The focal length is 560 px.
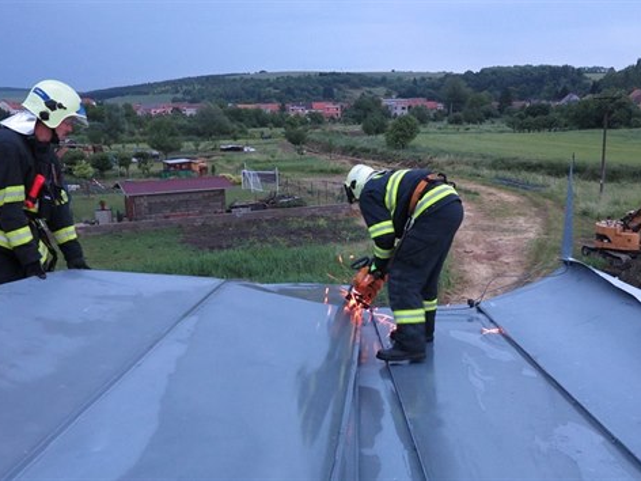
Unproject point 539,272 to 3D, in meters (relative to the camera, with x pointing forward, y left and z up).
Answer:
(12.97, -5.14, -0.75)

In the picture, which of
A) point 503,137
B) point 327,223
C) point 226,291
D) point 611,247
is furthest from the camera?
point 503,137

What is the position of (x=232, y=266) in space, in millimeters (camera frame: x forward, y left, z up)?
(12205, 1882, -570)

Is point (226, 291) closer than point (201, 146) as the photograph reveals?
Yes

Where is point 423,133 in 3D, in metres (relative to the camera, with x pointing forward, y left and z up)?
(58.11, -10.67, 11.09)

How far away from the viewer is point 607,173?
1039 inches

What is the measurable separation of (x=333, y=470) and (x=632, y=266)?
11.0 meters

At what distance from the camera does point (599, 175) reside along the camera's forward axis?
27.0 metres

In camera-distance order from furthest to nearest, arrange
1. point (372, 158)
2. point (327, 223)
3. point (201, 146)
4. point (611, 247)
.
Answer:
1. point (201, 146)
2. point (372, 158)
3. point (327, 223)
4. point (611, 247)

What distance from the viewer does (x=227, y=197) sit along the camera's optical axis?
28105 millimetres

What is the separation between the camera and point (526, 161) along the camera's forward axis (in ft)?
106

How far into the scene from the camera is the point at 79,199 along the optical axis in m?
28.2

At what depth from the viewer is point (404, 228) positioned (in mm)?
4126

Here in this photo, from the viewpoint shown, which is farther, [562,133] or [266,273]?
[562,133]

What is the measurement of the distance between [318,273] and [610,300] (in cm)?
836

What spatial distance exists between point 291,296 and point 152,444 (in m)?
2.00

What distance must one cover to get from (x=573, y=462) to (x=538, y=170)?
102 ft

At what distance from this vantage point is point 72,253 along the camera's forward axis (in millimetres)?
3678

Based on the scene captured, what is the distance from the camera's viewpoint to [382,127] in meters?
59.0

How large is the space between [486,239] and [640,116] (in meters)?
47.1

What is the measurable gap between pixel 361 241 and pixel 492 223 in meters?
5.25

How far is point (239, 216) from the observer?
71.4 feet
